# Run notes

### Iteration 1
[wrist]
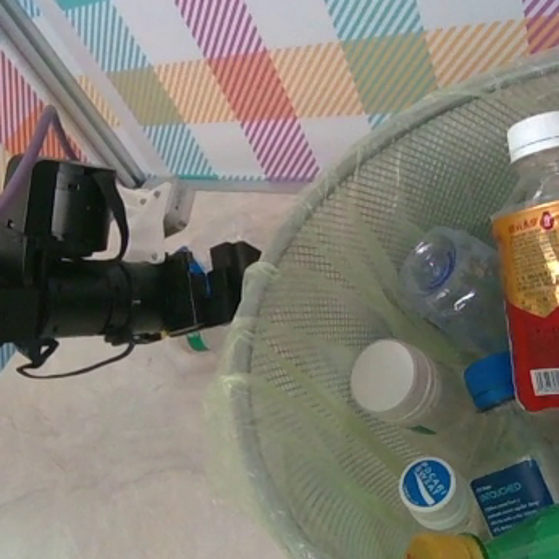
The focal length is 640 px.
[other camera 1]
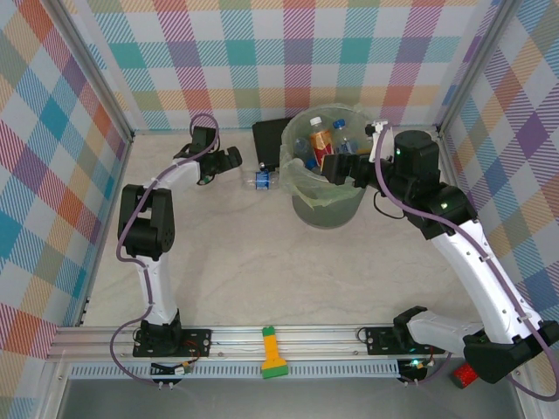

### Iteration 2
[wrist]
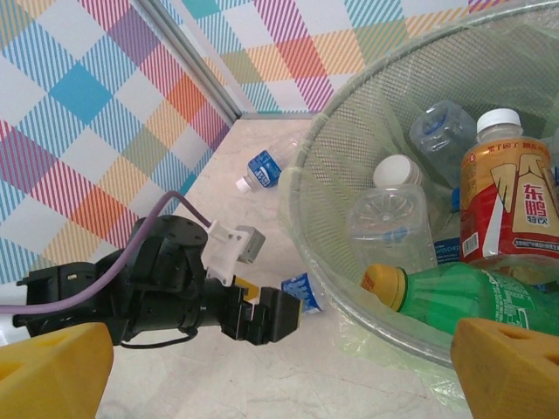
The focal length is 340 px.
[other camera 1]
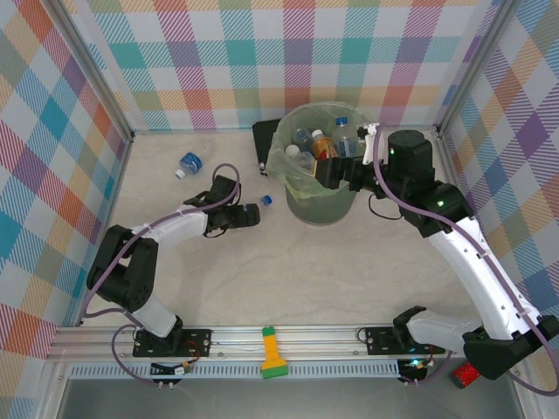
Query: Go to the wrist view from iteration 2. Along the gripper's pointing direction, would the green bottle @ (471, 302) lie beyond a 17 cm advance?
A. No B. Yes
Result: A. No
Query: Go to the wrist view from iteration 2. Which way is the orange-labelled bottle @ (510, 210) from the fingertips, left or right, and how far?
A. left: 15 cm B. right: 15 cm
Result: B. right: 15 cm
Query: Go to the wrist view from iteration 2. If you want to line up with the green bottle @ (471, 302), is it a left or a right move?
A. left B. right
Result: B. right
